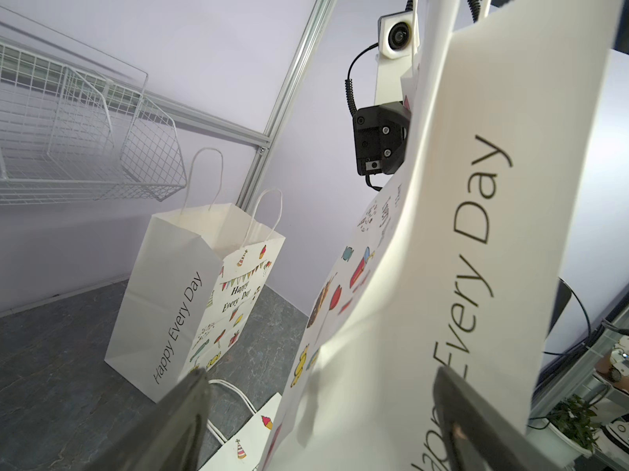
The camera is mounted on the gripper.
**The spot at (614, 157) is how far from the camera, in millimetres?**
594 mm

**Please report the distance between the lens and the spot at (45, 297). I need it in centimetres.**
50.4 cm

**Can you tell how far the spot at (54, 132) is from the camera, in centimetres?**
38.7 cm

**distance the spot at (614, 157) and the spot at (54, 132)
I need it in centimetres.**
108.4 cm

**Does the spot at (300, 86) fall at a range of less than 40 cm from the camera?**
No

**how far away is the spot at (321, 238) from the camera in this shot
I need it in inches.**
32.8 in

